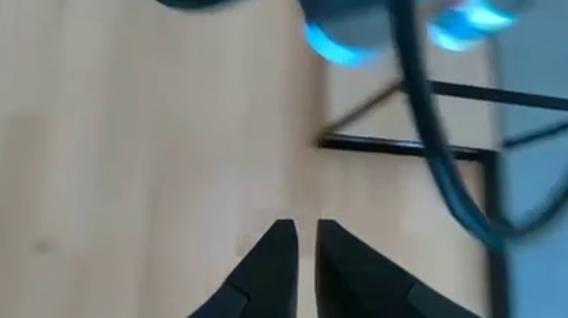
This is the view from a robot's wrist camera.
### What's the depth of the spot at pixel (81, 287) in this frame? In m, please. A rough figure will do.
0.42

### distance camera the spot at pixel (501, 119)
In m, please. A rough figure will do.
0.55

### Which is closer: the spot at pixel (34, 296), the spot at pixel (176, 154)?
spot at pixel (34, 296)

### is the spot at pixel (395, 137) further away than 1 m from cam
No

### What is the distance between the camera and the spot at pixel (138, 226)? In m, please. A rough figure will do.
0.45

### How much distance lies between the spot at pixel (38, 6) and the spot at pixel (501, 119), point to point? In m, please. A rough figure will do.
0.51

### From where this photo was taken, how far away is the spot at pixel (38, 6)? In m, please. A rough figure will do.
0.47

